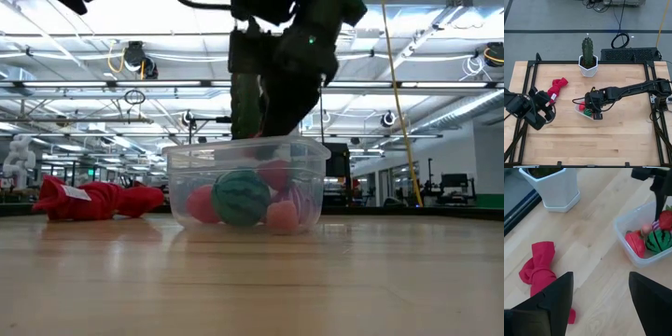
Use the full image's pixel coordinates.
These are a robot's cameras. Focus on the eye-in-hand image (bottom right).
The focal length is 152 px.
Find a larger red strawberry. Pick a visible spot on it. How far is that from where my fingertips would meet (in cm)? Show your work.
Where the fingertips would meet: at (602, 279), depth ≈ 11.0 cm
Larger red strawberry: at (667, 218), depth ≈ 30.1 cm
Forward = object depth - fingertip depth = 30.1 - 11.0 = 19.1 cm
Right of the fingertips ≈ 14.7 cm
Down from the fingertips ≈ -8.9 cm
Distance = sqrt(forward^2 + right^2 + down^2) = sqrt(19.1^2 + 14.7^2 + (-8.9)^2) = 25.7 cm
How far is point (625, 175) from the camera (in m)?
0.504
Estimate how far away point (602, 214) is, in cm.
45.2
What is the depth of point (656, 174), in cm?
26.1
